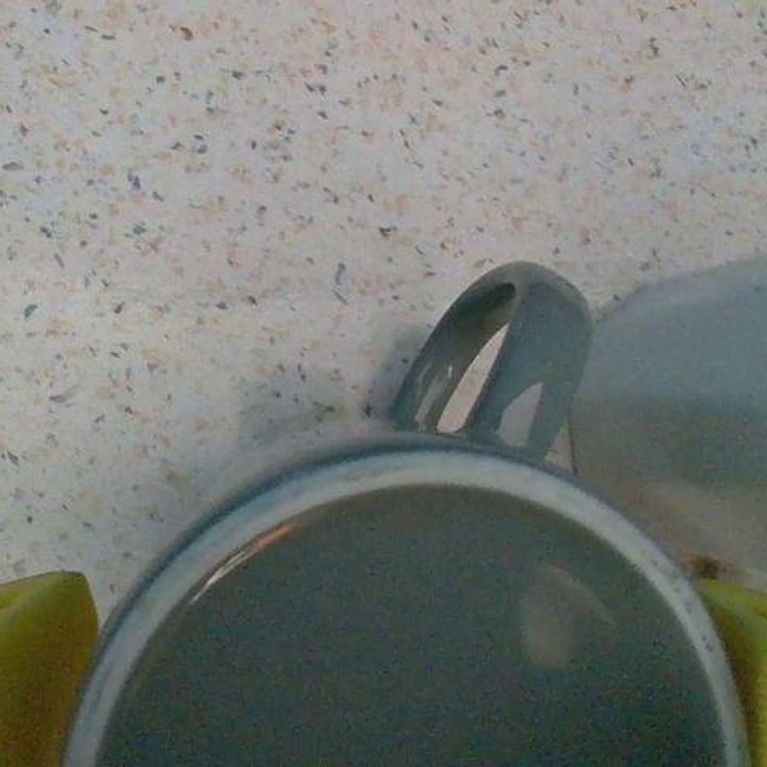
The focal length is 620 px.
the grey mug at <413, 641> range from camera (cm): 7
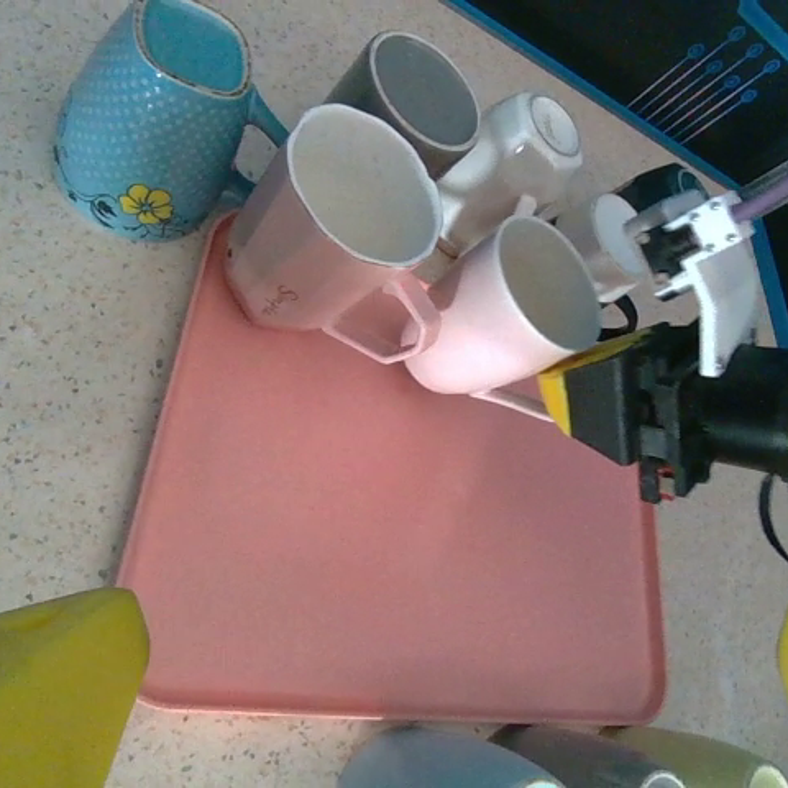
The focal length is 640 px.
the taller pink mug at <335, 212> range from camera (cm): 30
